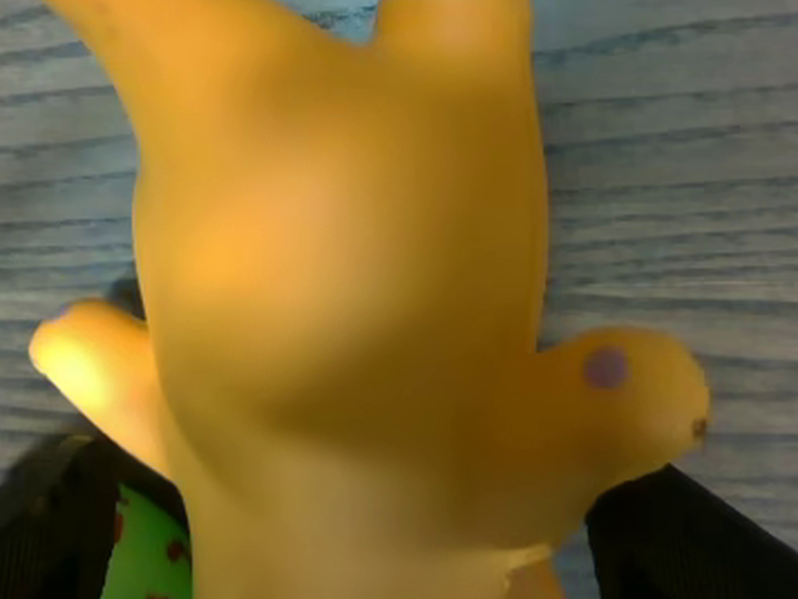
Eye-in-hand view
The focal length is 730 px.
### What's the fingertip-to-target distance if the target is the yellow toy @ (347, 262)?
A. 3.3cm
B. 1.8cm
A

